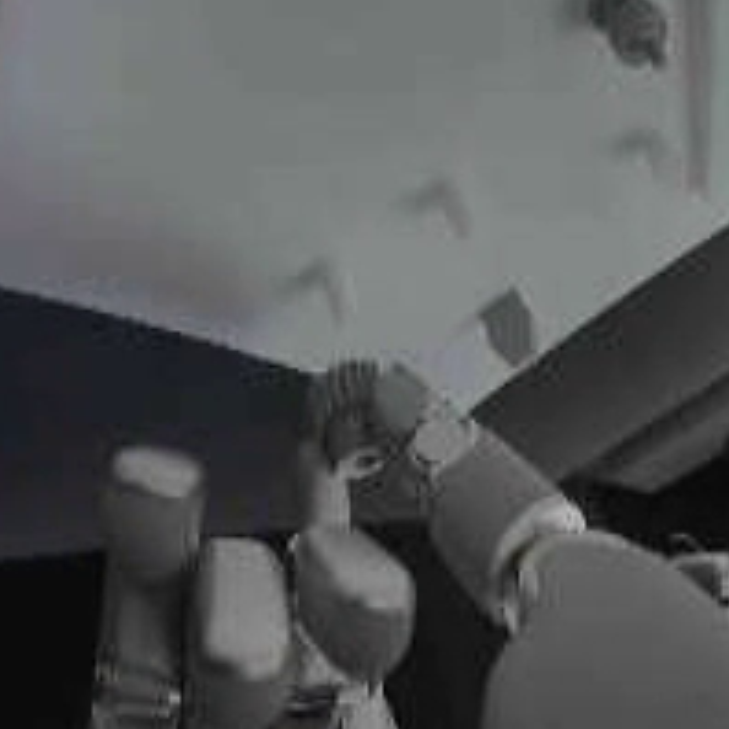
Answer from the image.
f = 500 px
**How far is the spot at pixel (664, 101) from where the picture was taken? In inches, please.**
Depth: 5.6 in.

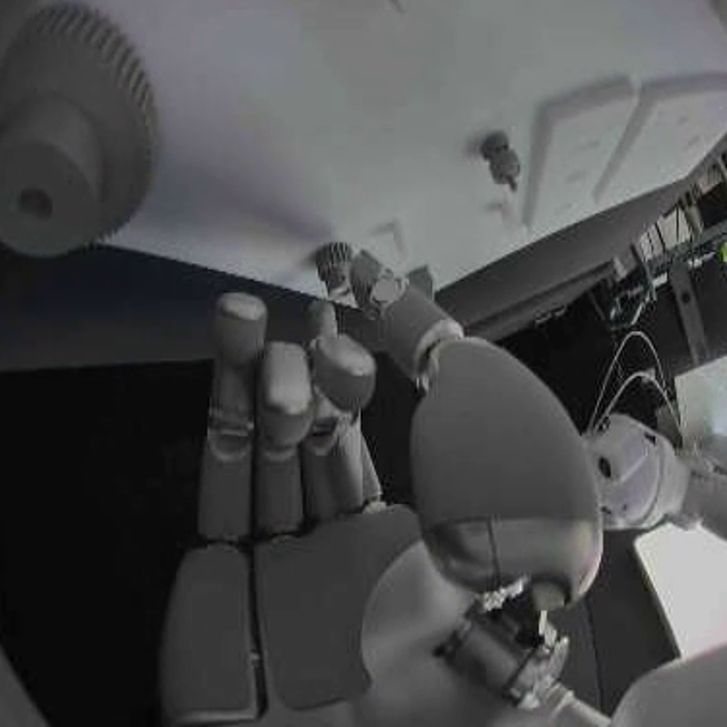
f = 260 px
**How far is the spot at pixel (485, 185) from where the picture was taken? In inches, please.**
Depth: 4.7 in.

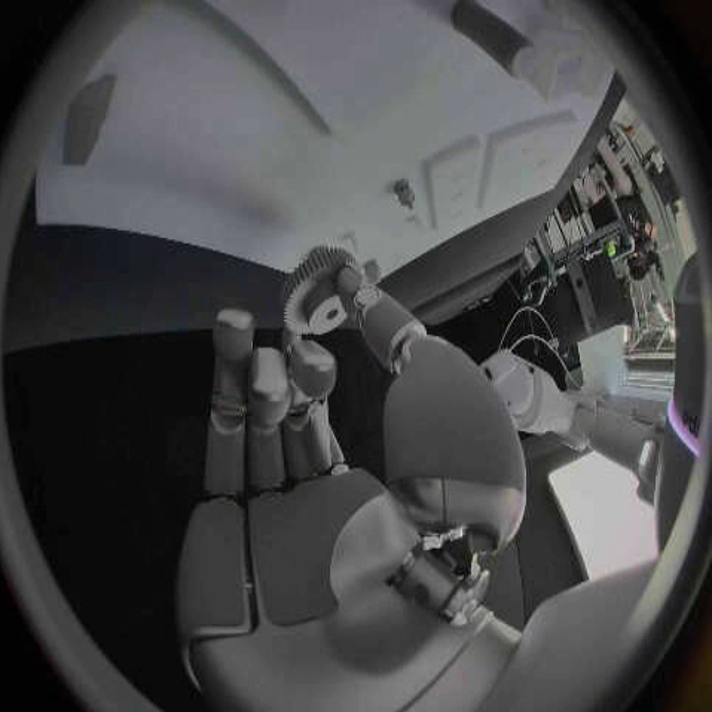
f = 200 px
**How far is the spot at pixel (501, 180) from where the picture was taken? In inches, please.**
Depth: 6.3 in.

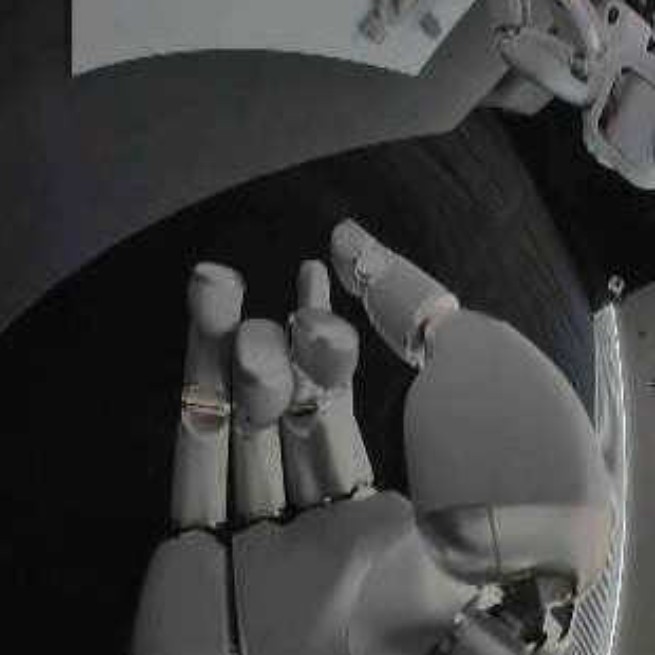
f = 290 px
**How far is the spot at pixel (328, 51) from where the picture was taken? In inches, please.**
Depth: 8.6 in.

